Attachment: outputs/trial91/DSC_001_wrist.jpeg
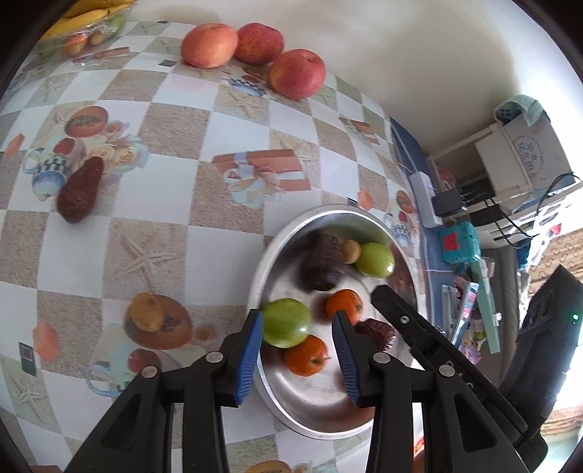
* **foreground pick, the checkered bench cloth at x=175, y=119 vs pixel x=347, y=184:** the checkered bench cloth at x=175, y=119
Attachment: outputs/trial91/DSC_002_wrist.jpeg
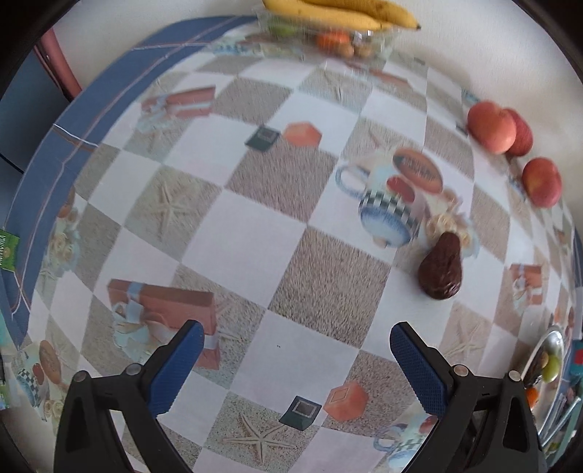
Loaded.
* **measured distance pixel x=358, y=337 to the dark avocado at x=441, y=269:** 74 millimeters
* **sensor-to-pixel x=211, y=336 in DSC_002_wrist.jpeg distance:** 128 millimeters
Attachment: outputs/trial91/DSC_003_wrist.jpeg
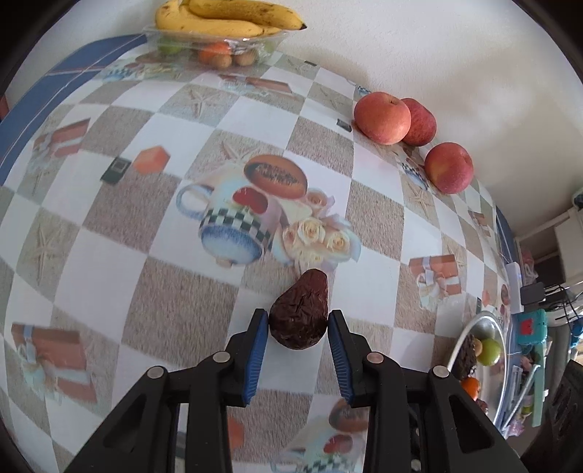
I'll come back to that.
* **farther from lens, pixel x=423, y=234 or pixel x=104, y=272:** pixel x=423, y=234
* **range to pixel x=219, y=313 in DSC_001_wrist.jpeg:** 160 millimeters
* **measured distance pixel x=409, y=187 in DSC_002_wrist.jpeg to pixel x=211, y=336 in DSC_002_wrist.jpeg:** 182 millimeters
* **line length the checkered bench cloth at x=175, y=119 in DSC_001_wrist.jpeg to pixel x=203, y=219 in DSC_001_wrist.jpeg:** 107 millimeters
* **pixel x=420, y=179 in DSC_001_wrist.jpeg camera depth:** 386 millimeters
